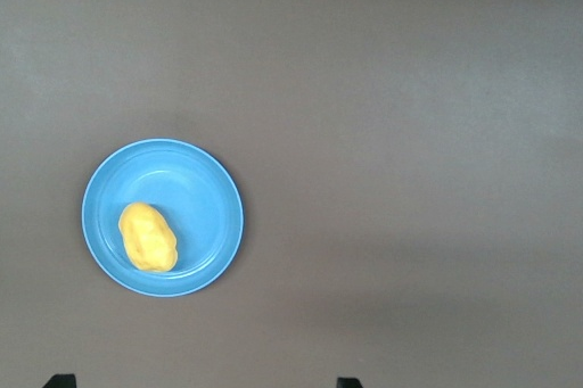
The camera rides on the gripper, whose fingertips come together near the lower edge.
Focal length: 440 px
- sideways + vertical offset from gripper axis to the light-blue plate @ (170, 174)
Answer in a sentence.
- Move the gripper 7.2 cm left and 8.0 cm up.
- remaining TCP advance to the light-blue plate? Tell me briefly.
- 40.1 cm forward.
